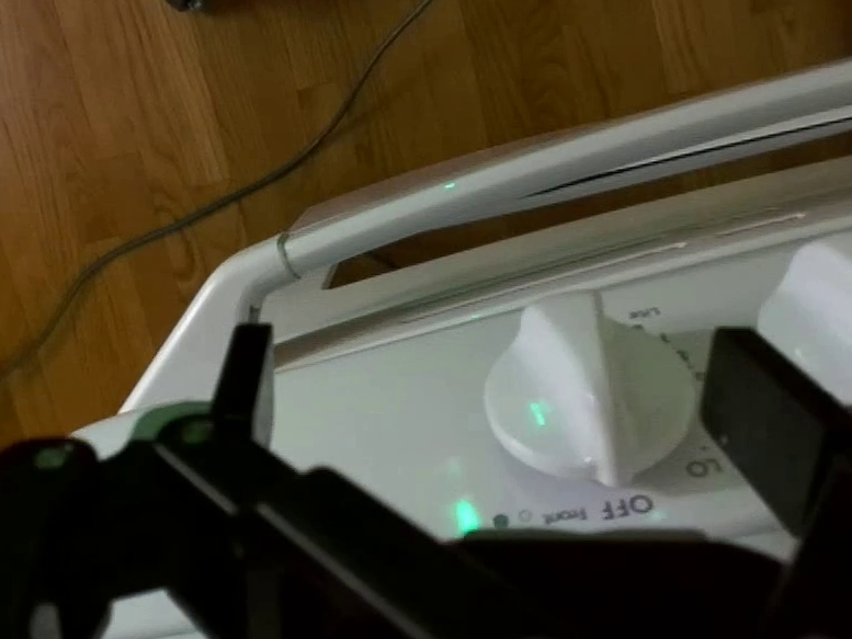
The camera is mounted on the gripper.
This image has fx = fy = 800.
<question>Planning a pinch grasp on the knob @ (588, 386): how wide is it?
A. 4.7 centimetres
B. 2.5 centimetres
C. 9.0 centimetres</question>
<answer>A</answer>
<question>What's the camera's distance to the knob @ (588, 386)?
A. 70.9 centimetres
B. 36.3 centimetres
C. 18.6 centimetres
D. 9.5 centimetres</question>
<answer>C</answer>
